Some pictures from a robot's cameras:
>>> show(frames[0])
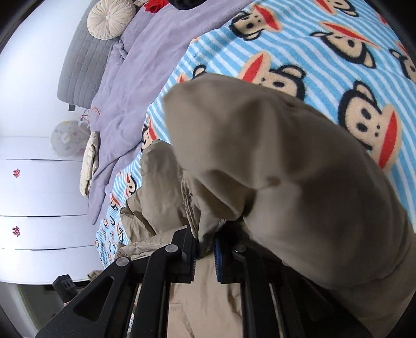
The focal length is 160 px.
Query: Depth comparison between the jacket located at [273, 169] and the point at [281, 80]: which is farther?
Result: point at [281, 80]
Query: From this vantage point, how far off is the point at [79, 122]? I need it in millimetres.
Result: 1092
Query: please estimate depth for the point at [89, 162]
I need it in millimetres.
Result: 676
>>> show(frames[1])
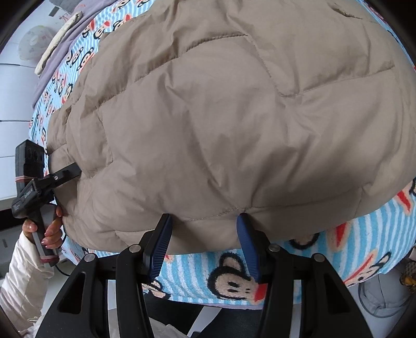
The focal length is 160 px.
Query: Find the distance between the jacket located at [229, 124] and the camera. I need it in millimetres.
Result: 89
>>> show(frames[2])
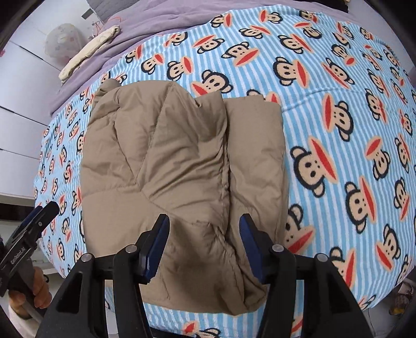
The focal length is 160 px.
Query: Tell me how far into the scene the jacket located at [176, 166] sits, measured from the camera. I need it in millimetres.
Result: 148
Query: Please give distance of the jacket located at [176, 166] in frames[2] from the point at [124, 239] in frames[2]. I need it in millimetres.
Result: 93
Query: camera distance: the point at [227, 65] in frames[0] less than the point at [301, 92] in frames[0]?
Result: nope
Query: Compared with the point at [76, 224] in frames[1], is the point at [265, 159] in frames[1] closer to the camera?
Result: yep
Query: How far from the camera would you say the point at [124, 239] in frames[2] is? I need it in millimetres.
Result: 141
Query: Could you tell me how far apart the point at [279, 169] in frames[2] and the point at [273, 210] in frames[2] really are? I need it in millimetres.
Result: 38
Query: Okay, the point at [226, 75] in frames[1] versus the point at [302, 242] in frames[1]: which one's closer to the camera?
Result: point at [226, 75] in frames[1]
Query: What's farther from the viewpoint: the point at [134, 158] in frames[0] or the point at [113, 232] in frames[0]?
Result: point at [113, 232] in frames[0]
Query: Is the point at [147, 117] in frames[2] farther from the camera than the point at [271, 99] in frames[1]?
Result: yep
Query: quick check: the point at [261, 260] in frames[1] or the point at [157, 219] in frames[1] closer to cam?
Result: point at [261, 260] in frames[1]
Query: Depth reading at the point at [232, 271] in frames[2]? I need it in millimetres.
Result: 127
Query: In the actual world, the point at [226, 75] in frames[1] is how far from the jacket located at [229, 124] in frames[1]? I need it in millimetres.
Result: 32
